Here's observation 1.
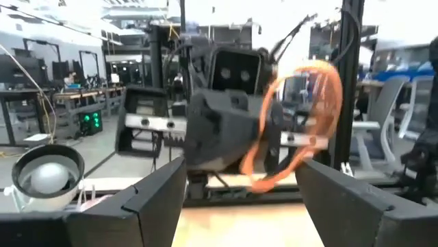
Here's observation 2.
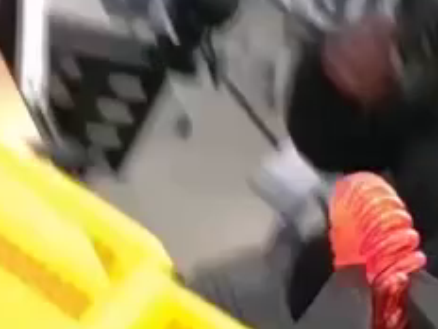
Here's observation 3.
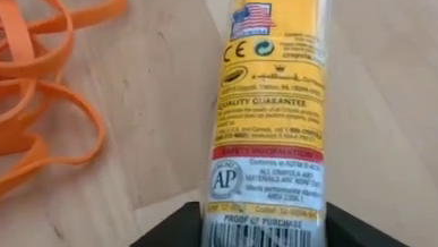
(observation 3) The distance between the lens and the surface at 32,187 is 0.11 metres.
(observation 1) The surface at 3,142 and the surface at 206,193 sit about 4.73 metres from each other.
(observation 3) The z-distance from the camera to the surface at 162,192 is 0.11 metres.
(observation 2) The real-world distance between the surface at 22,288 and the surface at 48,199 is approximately 0.04 metres.
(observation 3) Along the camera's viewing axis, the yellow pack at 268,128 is 0.09 metres out.
